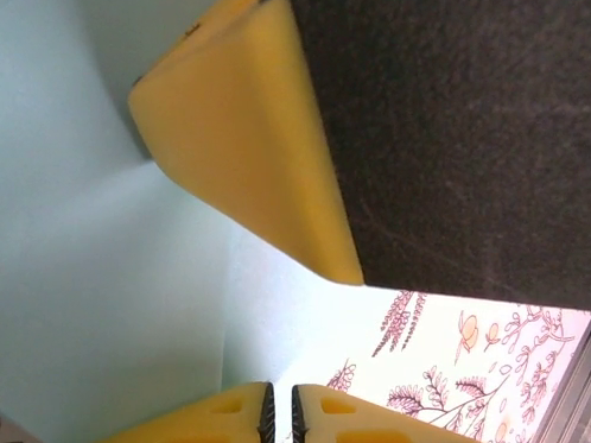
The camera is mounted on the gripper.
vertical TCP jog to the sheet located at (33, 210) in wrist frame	up: 5 cm
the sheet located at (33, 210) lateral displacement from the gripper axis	left: 4 cm
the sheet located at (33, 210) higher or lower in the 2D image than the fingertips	higher
